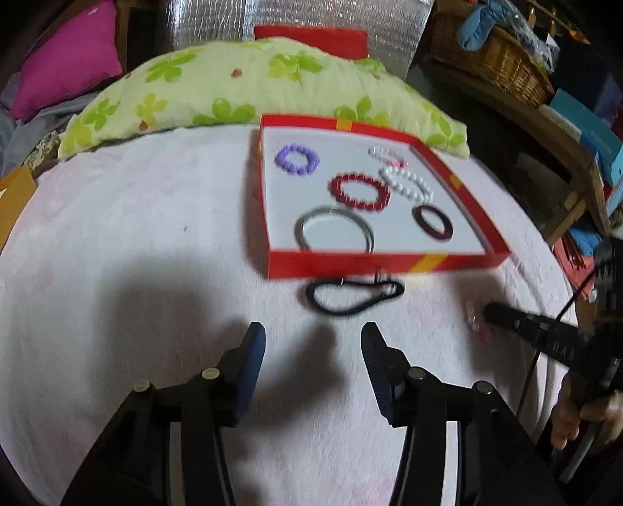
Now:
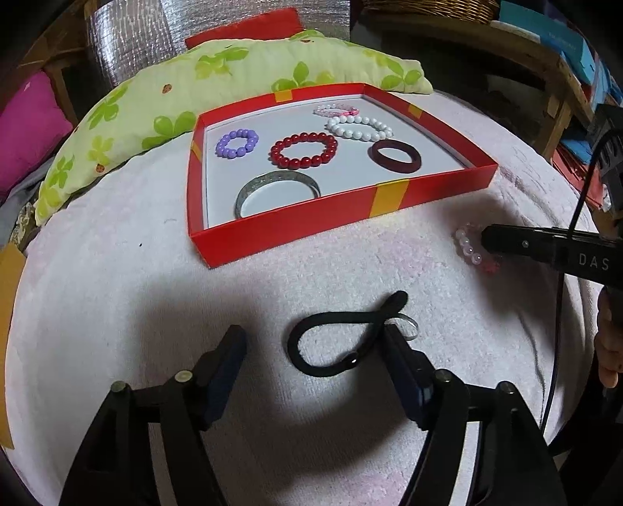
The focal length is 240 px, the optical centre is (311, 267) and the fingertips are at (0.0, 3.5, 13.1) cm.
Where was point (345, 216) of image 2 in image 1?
[389, 269]
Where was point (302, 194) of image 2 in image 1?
[356, 235]
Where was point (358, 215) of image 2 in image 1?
[398, 270]
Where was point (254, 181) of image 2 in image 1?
[318, 209]
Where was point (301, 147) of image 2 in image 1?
[358, 187]
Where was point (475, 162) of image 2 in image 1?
[493, 246]
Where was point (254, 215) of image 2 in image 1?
[330, 252]
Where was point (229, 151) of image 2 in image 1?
[292, 166]
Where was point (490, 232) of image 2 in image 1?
[491, 307]
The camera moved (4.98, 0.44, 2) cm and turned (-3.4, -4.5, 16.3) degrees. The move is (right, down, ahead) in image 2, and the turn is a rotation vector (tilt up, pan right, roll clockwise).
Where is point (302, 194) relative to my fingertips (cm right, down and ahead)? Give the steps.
Same point in image 1: (356, 235)
Lens distortion: small
Without the rotation = (356, 235) rotated by (3.4, 4.5, -16.3) degrees = (363, 205)
Disparity in x = 363 - 302 = 61 px
Pixels from centre = 363 - 311 = 52 px
Depth = (focal length * move right - pixels from centre * move ahead) / disparity = (240 * 4.98 - 52 * 2) / 61 = (1195.2 - 104) / 61 = 1091.2 / 61 = 17.9 cm
Right of the camera ~ -0.7 cm
Down from the camera ~ -5.7 cm
From the fingertips = (right, down, depth) - fingertips = (-0.7, -5.7, 17.9) - (0.0, 3.5, 13.1) = (-0.7, -9.2, 4.8) cm
Is that point where the fingertips would close? no
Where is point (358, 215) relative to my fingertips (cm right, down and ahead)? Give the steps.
Same point in image 1: (398, 270)
Lens distortion: too large to triangulate
Estimated depth ~ 15.4 cm
Right of the camera = (x - centre x) * depth / focal length = (358 - 311) * 15.4 / 240 = 3.0 cm
Down from the camera = (y - centre y) * depth / focal length = (215 - 267) * 15.4 / 240 = -3.3 cm
From the fingertips = (right, down, depth) - fingertips = (3.0, -3.3, 15.4) - (0.0, 3.5, 13.1) = (3.0, -6.8, 2.3) cm
Is that point where the fingertips would close? no
